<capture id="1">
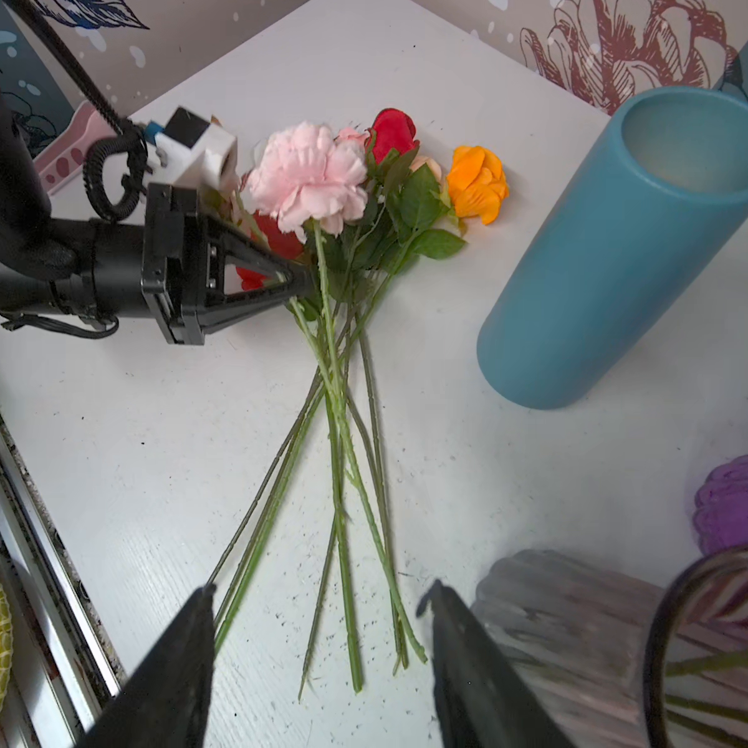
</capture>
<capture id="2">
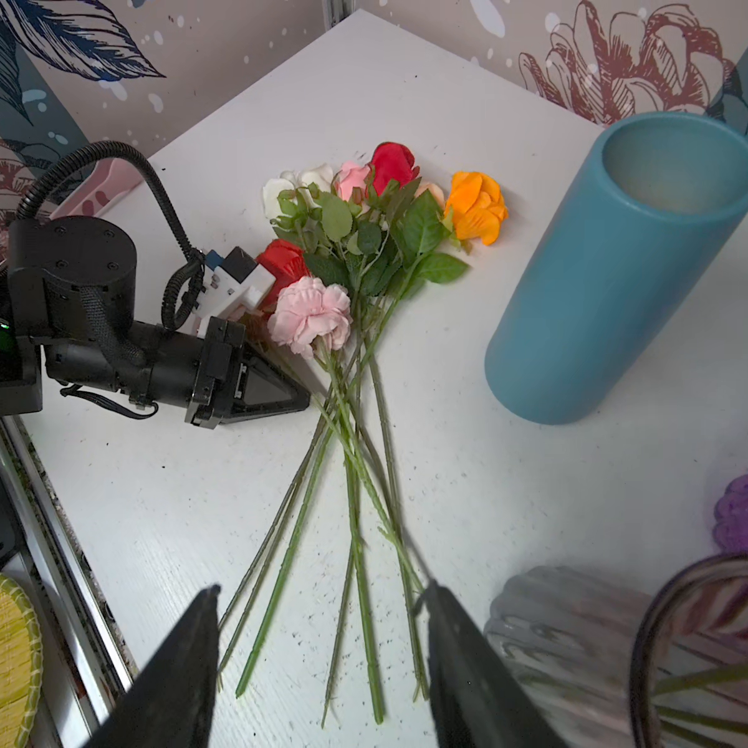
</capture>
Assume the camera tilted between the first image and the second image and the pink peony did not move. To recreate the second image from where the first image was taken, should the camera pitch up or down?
up
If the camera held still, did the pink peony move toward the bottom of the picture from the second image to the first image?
no
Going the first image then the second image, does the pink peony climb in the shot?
no
